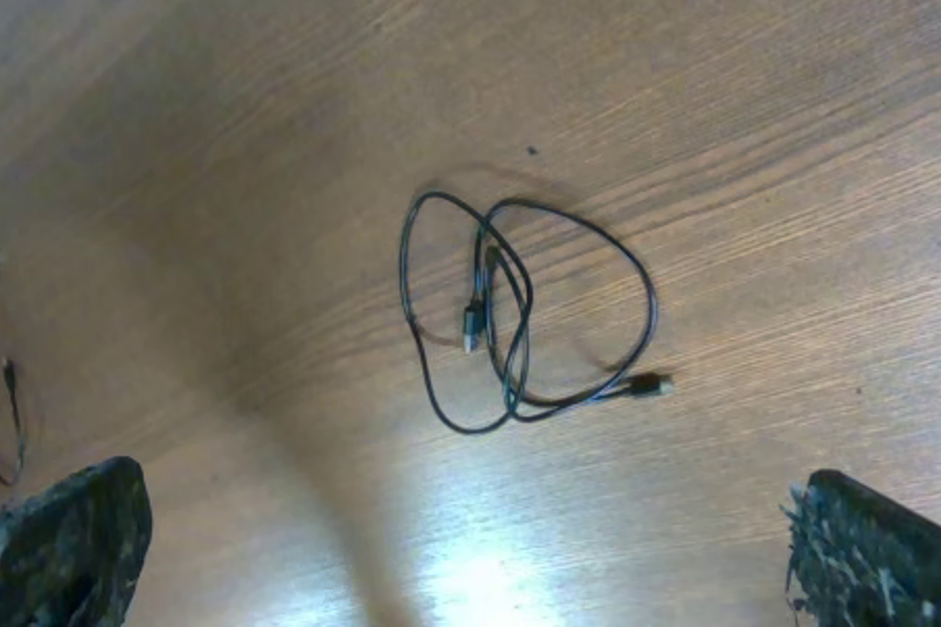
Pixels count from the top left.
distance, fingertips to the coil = 12 inches
